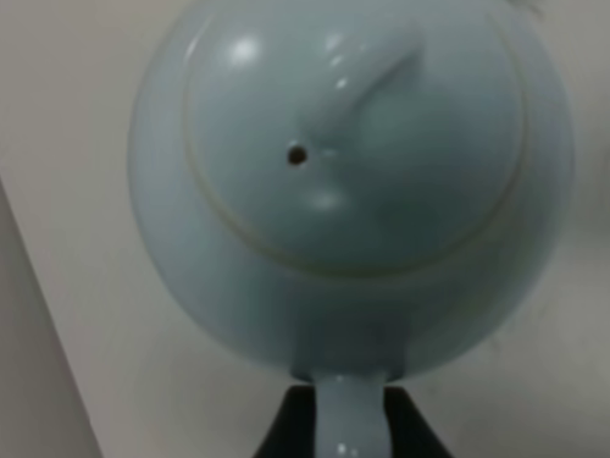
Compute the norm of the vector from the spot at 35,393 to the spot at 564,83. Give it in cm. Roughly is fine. The distance is about 27 cm.
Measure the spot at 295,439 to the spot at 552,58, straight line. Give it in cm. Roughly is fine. Approximately 13 cm.
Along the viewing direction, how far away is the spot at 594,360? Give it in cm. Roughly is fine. The spot at 594,360 sits about 19 cm away.
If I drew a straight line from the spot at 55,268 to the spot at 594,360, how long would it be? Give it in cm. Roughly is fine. My estimate is 24 cm.
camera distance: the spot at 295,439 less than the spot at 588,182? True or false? True.
